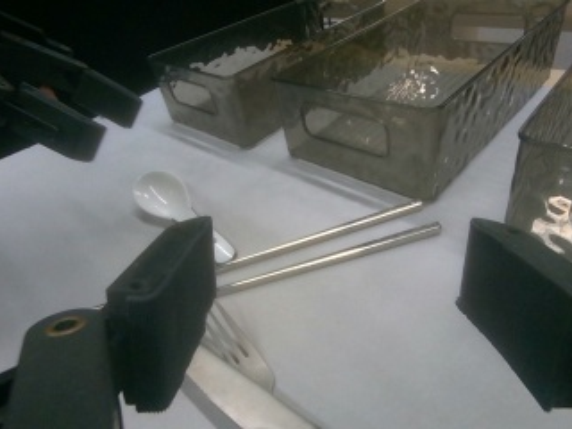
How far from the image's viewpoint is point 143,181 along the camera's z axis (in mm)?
356

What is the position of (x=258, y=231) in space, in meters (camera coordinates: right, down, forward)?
(-0.021, 0.013, 0.298)

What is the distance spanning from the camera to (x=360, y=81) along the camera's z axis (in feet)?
1.354

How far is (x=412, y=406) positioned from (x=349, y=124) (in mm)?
193

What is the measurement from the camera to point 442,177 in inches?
10.93

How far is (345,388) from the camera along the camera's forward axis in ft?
0.634

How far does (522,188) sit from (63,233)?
0.353 metres

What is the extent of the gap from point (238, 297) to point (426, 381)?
0.122 meters

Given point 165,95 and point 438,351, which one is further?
point 165,95

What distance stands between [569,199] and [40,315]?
13.24 inches

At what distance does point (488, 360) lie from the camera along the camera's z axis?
189mm

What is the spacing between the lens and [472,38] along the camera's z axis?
0.436 meters

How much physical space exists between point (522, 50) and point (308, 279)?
26.0cm

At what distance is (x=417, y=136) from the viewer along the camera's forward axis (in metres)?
0.253

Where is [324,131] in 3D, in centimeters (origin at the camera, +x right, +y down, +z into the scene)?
(3.1, -6.7, 31.5)

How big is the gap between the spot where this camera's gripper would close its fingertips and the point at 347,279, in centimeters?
14.1

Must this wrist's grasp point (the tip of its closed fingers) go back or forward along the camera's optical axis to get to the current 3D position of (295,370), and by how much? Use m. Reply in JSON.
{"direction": "forward", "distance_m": 0.094}

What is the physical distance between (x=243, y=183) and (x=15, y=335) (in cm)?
19.9

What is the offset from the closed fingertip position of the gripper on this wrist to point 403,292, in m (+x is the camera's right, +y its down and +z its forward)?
(0.056, 0.040, 0.118)

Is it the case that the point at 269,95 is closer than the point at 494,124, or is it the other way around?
the point at 494,124

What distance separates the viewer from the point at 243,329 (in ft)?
0.764

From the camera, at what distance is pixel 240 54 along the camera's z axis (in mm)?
522

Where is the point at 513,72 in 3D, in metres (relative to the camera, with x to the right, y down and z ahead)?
(0.188, -0.117, 0.310)

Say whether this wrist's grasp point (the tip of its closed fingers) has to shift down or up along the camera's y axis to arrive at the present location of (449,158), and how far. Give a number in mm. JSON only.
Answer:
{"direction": "up", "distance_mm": 47}

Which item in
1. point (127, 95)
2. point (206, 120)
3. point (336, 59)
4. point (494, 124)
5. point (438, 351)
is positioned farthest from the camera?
point (206, 120)

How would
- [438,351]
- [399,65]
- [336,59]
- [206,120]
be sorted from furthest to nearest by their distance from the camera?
1. [399,65]
2. [206,120]
3. [336,59]
4. [438,351]

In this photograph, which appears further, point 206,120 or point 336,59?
point 206,120
